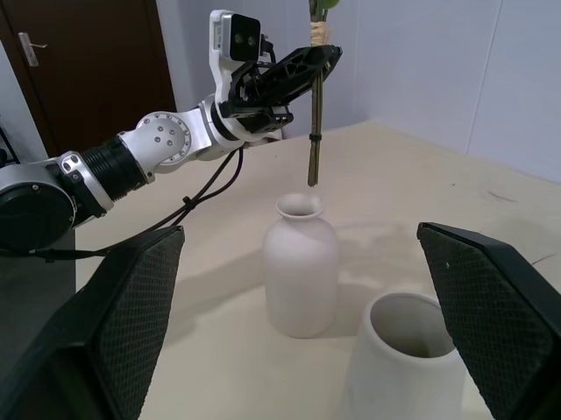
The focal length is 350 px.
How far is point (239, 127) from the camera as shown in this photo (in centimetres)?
32.5

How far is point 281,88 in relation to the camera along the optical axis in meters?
0.286

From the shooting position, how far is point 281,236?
1.045 feet

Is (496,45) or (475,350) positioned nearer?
(475,350)

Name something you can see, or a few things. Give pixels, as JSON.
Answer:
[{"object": "dark door", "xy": [78, 62]}]

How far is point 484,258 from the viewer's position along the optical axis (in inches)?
2.82

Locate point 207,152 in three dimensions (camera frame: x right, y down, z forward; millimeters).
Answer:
(-68, -57, 355)

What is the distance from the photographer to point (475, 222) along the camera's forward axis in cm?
51.2

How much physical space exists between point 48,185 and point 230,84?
169mm

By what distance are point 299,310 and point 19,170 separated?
0.870ft

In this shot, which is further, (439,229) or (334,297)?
(334,297)

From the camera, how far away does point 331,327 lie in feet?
1.156

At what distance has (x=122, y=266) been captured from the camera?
0.231 feet

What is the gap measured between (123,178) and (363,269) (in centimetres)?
29.1

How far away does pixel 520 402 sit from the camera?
0.202ft

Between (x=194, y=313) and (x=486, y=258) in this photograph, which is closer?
(x=486, y=258)

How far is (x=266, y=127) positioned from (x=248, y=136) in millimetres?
23

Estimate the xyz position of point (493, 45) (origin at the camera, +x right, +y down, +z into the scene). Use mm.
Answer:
(422, -314, 660)
